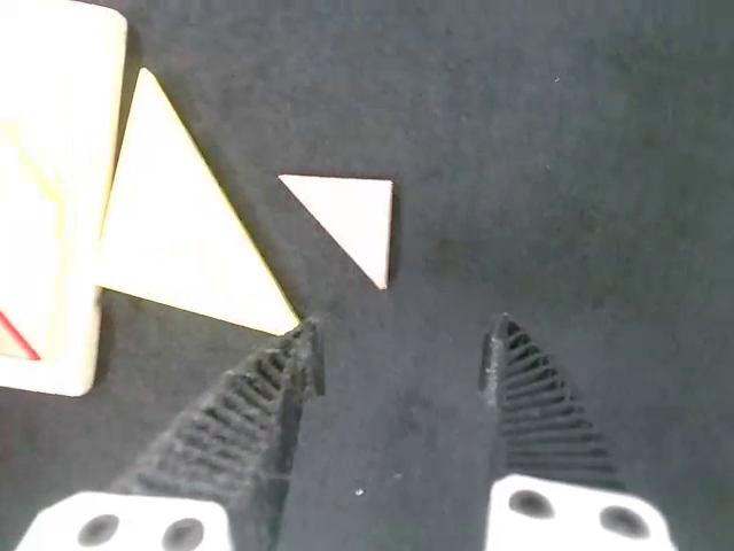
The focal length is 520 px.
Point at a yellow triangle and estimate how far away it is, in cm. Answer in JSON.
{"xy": [173, 241], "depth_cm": 16.9}
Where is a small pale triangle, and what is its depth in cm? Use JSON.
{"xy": [350, 219], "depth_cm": 17.1}
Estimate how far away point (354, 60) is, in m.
0.168
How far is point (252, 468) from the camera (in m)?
0.085
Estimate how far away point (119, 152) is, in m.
0.167
